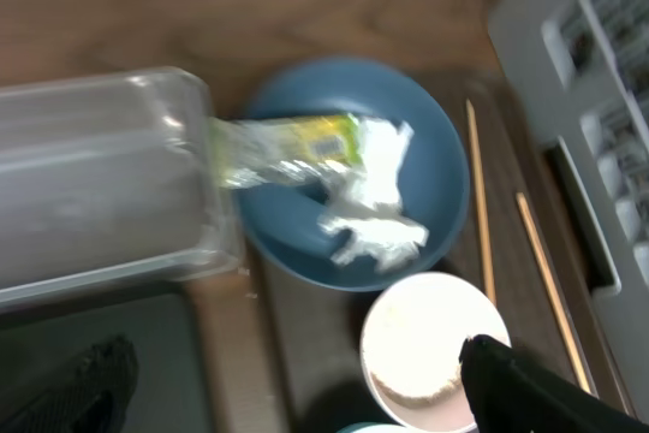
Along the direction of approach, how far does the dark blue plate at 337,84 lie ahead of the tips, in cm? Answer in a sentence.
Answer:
Depth-wise, along the approach, the dark blue plate at 337,84 lies in front of the fingers by 30.1 cm.
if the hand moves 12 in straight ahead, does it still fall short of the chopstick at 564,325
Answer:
No.
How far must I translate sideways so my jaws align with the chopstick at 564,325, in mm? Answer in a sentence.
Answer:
Seen from the wrist camera, the chopstick at 564,325 is offset from the fingertips by 247 mm right.
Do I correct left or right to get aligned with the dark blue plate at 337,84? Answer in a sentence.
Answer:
Aligning the TCP with the dark blue plate at 337,84 requires a shift to the right.
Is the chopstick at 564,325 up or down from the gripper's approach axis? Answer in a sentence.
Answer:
In gripper coordinates, the vertical direction toward the chopstick at 564,325 is down.
